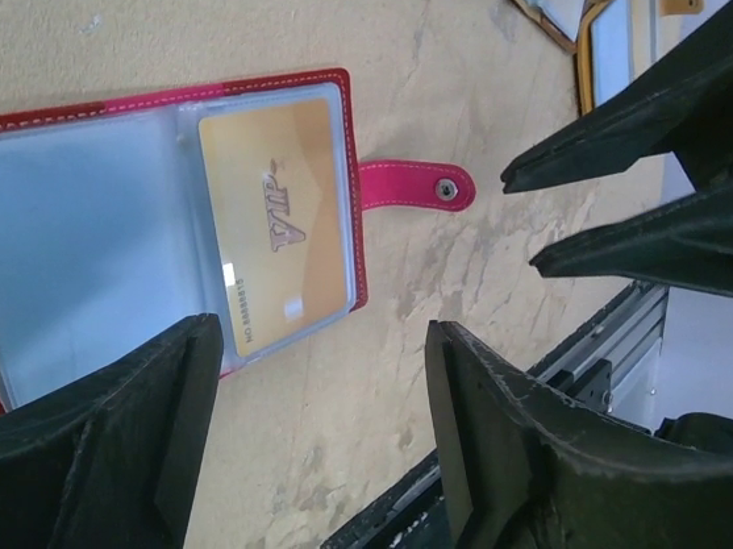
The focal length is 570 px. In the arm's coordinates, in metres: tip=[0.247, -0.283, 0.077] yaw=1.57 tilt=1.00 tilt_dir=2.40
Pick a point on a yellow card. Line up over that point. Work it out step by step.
Yellow card: pixel (267, 144)
Where the gripper would land: (198, 288)
Offset right in the picture ≈ 0.027 m
Offset up in the picture ≈ 0.047 m
Picture right, in the arm's axes = (cos(yaw), sin(yaw)) = (cos(1.57), sin(1.57)) = (0.001, 1.000)
Picture up, in the arm's axes = (-sin(yaw), cos(yaw)) = (-1.000, 0.001)
Move = offset right · picture right + offset up · picture up = 0.027 · (0.001, 1.000) + 0.047 · (-1.000, 0.001) = (-0.047, 0.027) m
Target = tip + move = (0.247, -0.283) + (-0.047, 0.027) = (0.200, -0.256) m
Length of the move = √((-0.047)² + 0.027²) = 0.054 m
Lined up to begin with (within 0.02 m)? 0.054 ≥ 0.02, so no
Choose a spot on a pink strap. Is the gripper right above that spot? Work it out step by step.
Pink strap: pixel (411, 183)
Where the gripper would land: (198, 288)
Offset right in the picture ≈ 0.101 m
Offset up in the picture ≈ 0.030 m
Picture right, in the arm's axes = (cos(yaw), sin(yaw)) = (cos(1.57), sin(1.57)) = (0.001, 1.000)
Picture up, in the arm's axes = (-sin(yaw), cos(yaw)) = (-1.000, 0.001)
Move = offset right · picture right + offset up · picture up = 0.101 · (0.001, 1.000) + 0.030 · (-1.000, 0.001) = (-0.030, 0.101) m
Target = tip + move = (0.247, -0.283) + (-0.030, 0.101) = (0.217, -0.182) m
Length of the move = √((-0.030)² + 0.101²) = 0.105 m
Lined up (within 0.02 m)? 0.105 ≥ 0.02, so no
